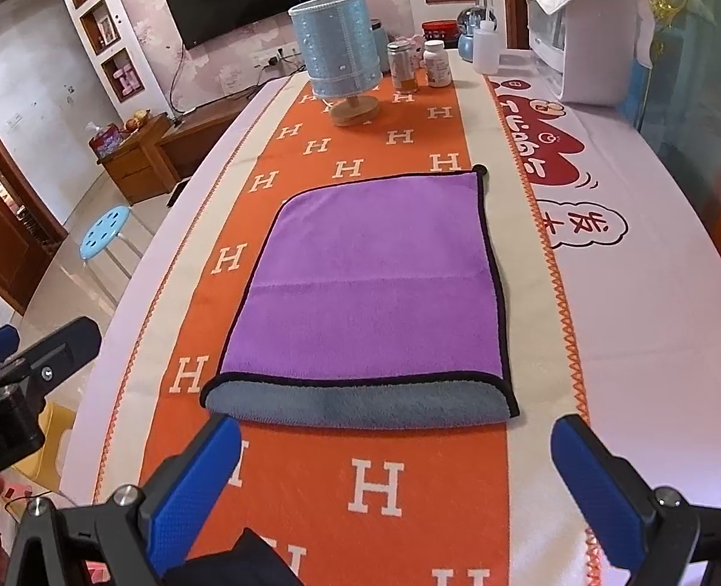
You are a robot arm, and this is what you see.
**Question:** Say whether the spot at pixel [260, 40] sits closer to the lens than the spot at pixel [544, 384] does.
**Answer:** no

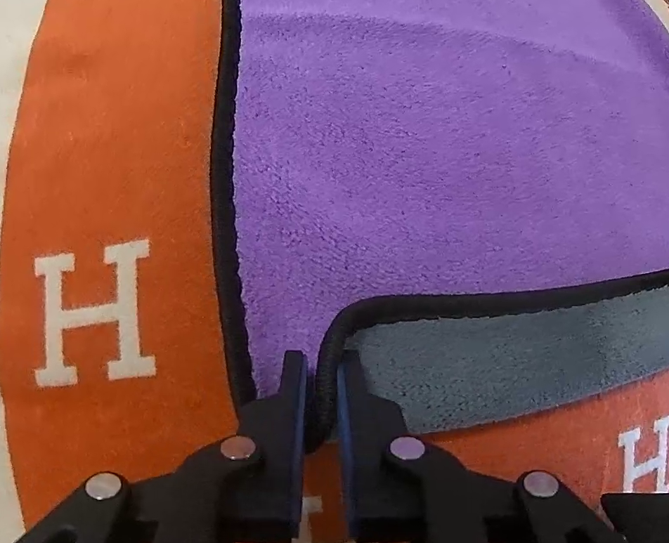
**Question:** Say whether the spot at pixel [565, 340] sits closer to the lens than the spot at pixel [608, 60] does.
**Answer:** yes

